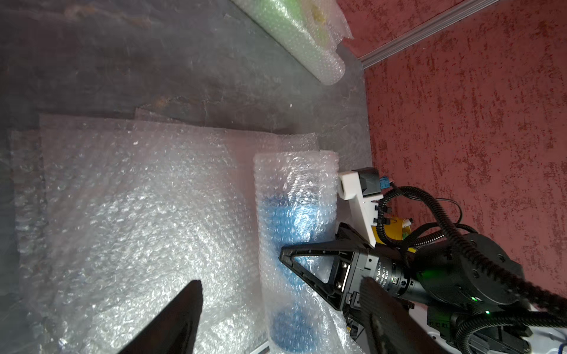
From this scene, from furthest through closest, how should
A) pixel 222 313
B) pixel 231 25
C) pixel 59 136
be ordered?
1. pixel 231 25
2. pixel 222 313
3. pixel 59 136

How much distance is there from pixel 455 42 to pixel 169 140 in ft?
2.864

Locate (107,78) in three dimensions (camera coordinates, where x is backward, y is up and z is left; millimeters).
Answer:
(-231, 106, 202)

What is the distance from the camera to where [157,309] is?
22.4 cm

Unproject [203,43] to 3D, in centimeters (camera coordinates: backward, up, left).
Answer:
(-32.1, 20.0, 12.6)

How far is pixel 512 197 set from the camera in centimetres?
54.1

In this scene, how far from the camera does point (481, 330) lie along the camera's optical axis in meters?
0.200

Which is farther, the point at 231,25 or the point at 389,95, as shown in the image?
the point at 389,95

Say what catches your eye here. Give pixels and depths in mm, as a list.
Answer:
- bubble wrap sleeve [294,184]: 207 mm

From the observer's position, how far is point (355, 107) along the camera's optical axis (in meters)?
0.709

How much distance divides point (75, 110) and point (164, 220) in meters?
0.141

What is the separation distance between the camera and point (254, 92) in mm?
385

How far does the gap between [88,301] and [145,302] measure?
1.95 inches

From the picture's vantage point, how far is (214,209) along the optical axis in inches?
11.01

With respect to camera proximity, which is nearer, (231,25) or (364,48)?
(231,25)

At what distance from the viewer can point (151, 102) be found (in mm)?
259

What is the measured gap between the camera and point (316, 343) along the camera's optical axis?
21.9 cm

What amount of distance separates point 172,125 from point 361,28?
706 mm
